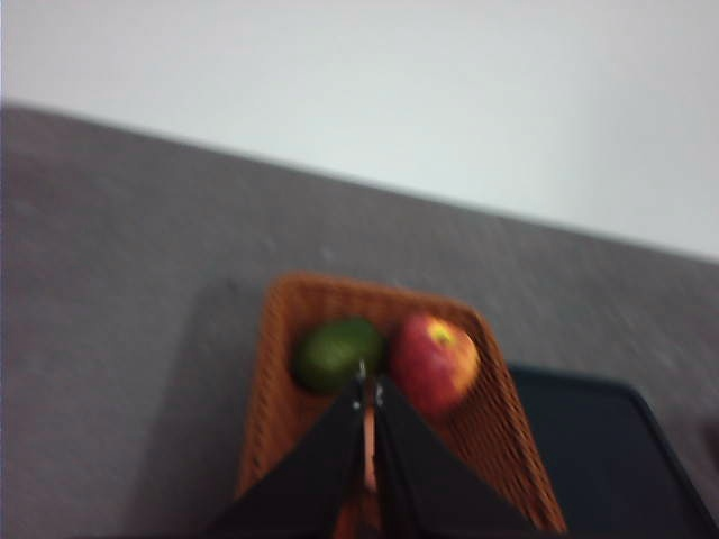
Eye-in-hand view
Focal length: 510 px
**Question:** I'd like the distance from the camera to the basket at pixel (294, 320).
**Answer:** 16.7 inches

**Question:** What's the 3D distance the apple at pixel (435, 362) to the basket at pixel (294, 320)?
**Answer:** 4.8 inches

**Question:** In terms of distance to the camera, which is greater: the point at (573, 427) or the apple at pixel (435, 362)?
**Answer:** the point at (573, 427)

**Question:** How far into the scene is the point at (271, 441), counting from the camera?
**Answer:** 12.3 inches

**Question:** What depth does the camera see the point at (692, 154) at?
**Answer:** 30.5 inches

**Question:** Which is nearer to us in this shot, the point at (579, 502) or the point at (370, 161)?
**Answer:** the point at (579, 502)

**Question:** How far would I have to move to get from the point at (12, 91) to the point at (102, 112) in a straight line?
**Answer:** 4.2 inches

